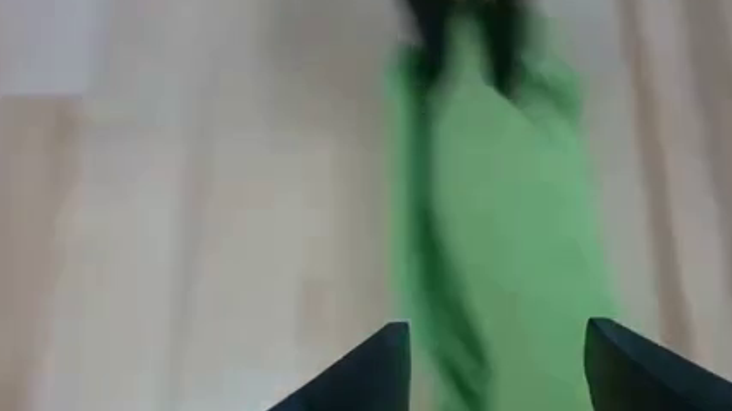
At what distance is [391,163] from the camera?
0.685 ft

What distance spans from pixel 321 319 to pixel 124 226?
80 millimetres

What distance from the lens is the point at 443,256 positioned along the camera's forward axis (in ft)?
0.64

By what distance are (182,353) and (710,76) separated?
0.22 m

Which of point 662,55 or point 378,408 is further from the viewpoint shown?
point 662,55

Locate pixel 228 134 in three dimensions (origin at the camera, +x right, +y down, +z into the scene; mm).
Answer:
(-50, -26, 220)

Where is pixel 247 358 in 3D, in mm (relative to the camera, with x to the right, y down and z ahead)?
(-39, 52, 191)

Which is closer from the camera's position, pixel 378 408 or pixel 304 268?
pixel 378 408

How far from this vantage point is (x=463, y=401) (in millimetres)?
178

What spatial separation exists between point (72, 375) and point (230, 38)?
5.38 inches

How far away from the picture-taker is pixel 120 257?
208 millimetres

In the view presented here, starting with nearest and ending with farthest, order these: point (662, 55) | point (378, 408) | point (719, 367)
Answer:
point (378, 408)
point (719, 367)
point (662, 55)

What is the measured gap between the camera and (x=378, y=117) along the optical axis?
216mm

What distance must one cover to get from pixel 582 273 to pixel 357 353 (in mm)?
126

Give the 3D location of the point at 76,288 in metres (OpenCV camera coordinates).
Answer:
(-0.100, 0.029, 0.206)

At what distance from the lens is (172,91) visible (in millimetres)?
229

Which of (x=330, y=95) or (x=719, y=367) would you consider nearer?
(x=719, y=367)

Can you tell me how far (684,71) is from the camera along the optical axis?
21.0 centimetres

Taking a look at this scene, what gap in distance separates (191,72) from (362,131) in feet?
0.24

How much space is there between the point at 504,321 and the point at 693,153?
99mm

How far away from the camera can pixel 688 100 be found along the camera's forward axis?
8.11 inches

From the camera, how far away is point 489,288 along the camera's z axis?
7.40 inches

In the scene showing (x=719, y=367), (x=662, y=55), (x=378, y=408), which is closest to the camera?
(x=378, y=408)
